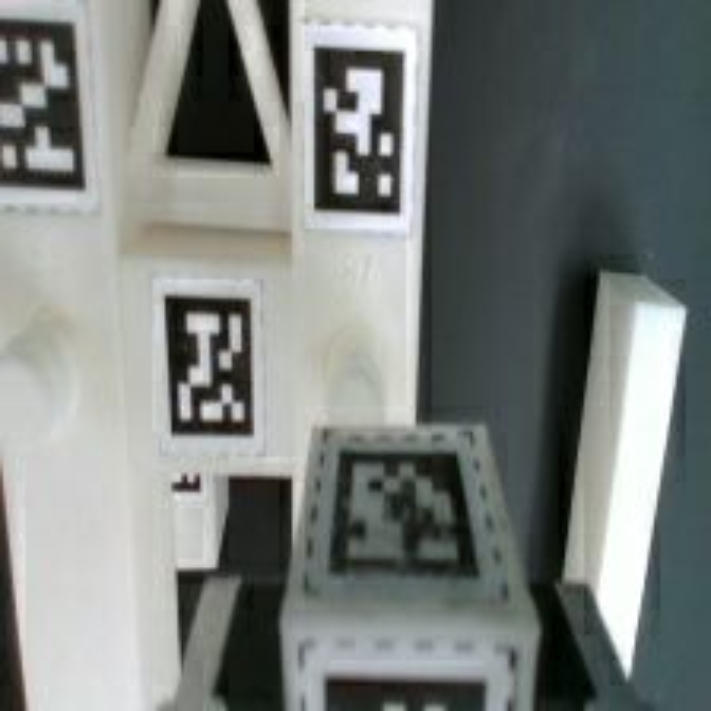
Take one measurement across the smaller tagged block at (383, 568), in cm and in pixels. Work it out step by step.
Actual span ≈ 2.9 cm
Edges: (293, 568), (518, 568)
Apparent span = 518 - 293 = 225 px
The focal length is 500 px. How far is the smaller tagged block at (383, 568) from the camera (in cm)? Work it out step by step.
Distance from the camera = focal length · actual span / apparent span = 500 · 2.9 / 225 = 6.4 cm
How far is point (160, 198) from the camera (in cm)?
12.5
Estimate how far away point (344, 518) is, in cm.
7.0
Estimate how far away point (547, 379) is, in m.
0.230
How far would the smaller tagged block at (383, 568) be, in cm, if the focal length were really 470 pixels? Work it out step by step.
Distance from the camera = focal length · actual span / apparent span = 470 · 2.9 / 225 = 6.1 cm
